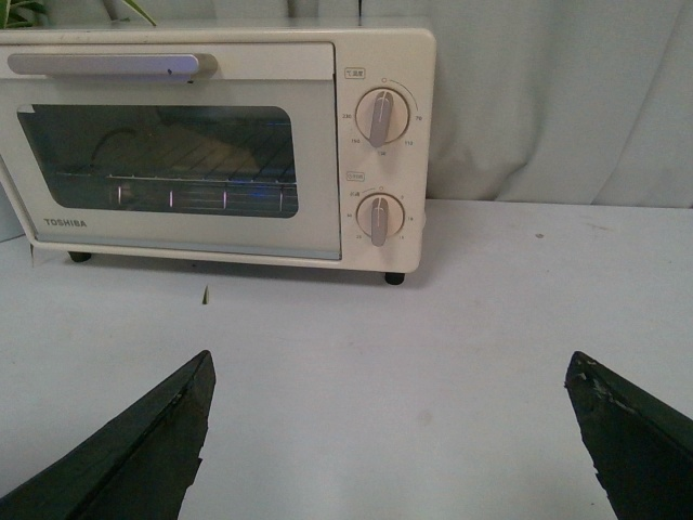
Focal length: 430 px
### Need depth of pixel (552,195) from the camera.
0.532 meters

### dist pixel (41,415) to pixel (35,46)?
0.255 meters

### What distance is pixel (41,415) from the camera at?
0.275 meters

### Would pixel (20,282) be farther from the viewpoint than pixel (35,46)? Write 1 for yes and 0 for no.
1

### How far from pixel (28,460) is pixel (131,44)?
0.269 meters

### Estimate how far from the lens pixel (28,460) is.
0.247 meters

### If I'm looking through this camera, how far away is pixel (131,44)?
0.289 meters

